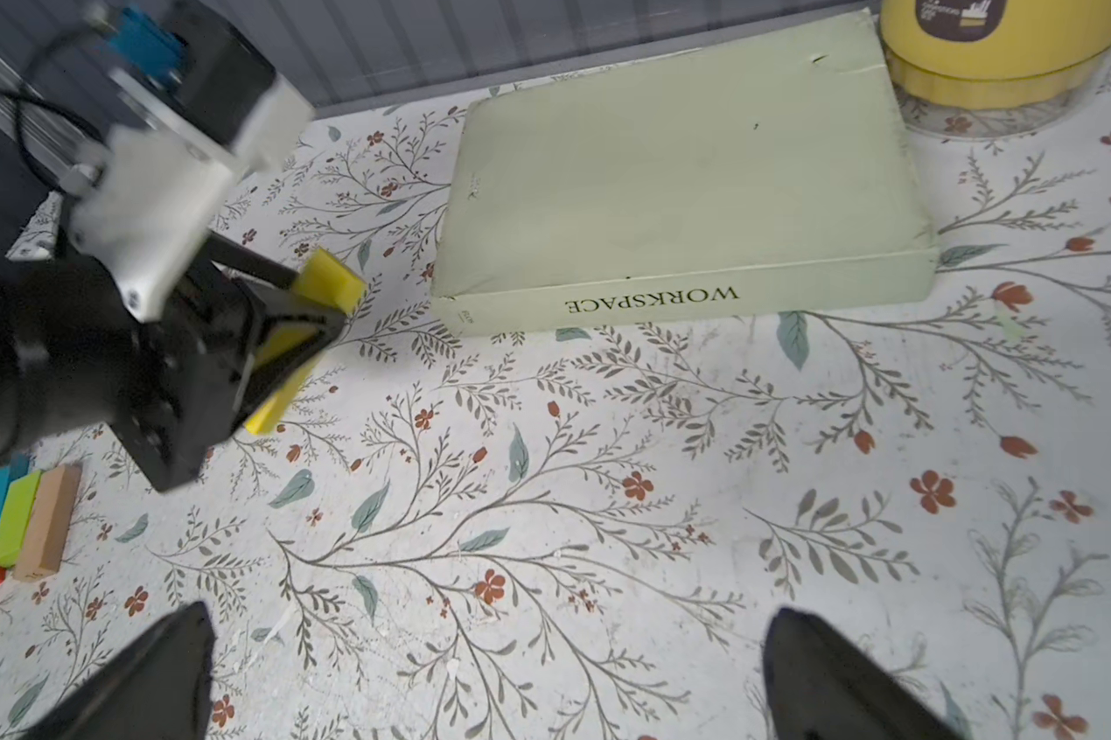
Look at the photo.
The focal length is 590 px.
in this photo, which way does the green block near 17,503 have to slide to end up at the pale green book near 688,185: right or left? Right.
Image-space vertical direction needed to move the green block near 17,503 onto the pale green book near 688,185: up or down? Up.
hey, quick one: if someone slid the green block near 17,503 over to the yellow block near 338,281, would it be getting closer to the camera or farther from it? Closer.
which way must the yellow block near 338,281 travel sideways to end up centred in the photo? Right.
In this photo, which way must the green block near 17,503 travel vertically to reach the yellow block near 338,281: up or down? Up.
